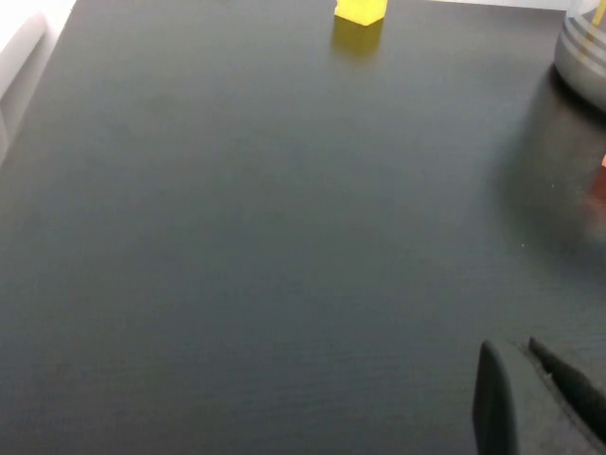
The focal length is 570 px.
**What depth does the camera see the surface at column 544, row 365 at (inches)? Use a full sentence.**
The distance between the lens and the surface at column 544, row 365 is 4 inches.

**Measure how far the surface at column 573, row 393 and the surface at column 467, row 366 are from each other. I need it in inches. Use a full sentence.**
The distance separating the surface at column 573, row 393 and the surface at column 467, row 366 is roughly 6 inches.

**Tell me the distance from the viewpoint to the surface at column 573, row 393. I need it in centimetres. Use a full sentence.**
The surface at column 573, row 393 lies at roughly 9 centimetres from the camera.

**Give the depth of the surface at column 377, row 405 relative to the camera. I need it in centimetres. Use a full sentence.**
The depth of the surface at column 377, row 405 is 22 centimetres.

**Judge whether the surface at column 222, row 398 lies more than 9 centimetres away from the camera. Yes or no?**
yes

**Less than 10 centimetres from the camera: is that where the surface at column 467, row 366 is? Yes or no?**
no

